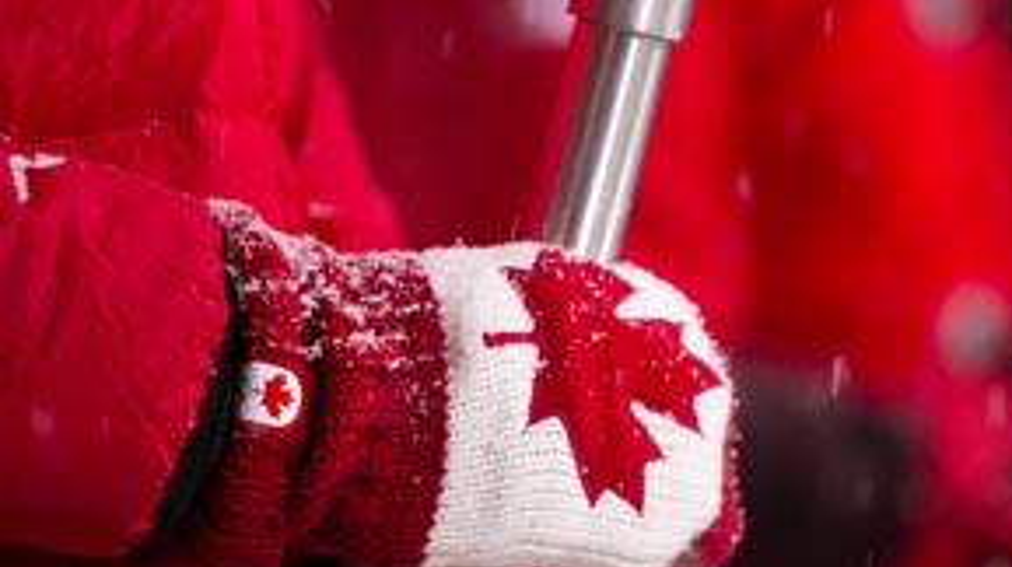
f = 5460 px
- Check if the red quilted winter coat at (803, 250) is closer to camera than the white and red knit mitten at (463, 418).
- No.
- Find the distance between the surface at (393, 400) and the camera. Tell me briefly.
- Looks like 1.70 meters.
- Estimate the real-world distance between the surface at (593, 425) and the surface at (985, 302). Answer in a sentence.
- My estimate is 0.81 meters.
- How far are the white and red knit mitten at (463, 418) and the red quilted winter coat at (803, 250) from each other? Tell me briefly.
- Close to 0.78 meters.
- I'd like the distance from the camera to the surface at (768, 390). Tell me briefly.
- Approximately 2.41 meters.
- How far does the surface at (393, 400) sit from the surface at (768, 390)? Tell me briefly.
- Around 0.72 meters.
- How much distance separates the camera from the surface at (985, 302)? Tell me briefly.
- 2.51 meters or so.
